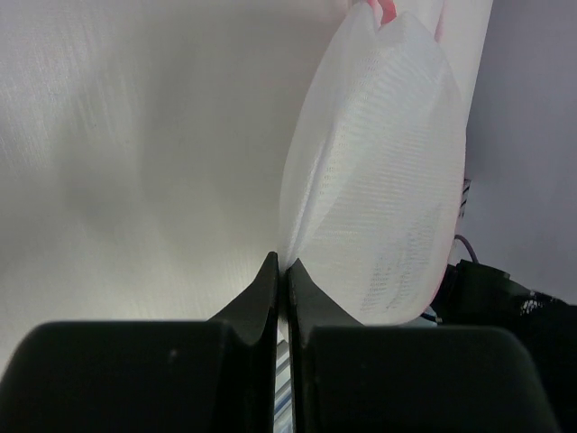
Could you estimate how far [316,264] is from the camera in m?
0.136

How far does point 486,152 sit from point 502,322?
0.391 meters

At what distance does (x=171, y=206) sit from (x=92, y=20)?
0.086m

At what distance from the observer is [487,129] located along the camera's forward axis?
64.6 cm

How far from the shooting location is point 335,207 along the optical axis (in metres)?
0.133

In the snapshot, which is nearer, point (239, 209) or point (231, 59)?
point (231, 59)

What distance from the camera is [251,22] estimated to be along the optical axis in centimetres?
18.7

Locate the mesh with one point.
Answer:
[380,180]

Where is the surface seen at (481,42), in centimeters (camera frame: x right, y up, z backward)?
(28.3, 25.8, -51.4)

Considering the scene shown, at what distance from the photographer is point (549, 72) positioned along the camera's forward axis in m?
0.561

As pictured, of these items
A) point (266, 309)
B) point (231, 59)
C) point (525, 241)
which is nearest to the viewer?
point (266, 309)

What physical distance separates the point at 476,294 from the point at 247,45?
0.369 meters

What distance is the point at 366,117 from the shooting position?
0.130 m

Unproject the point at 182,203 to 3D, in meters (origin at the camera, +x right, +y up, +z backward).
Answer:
(-0.056, 0.008, -0.187)

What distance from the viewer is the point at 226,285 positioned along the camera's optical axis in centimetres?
23.2

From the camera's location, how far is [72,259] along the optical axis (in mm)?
151

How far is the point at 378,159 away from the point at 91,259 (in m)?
0.132

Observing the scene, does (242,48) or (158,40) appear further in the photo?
(242,48)
